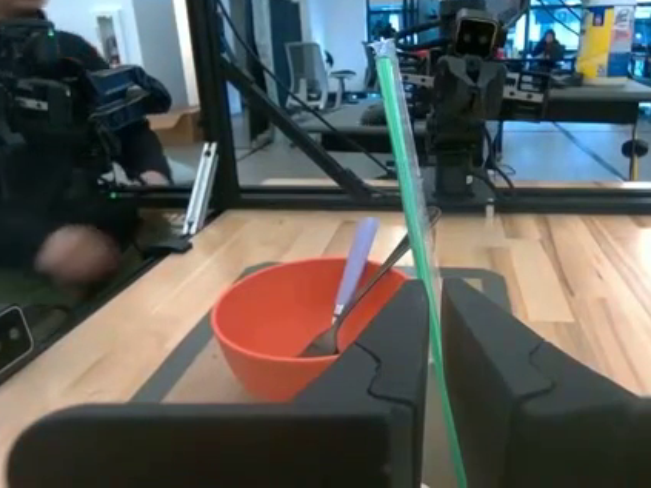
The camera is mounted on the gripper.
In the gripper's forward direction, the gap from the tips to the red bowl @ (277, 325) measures 25.0 centimetres.
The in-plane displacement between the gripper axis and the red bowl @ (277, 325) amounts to 10.1 centimetres to the left and 17.2 centimetres down.
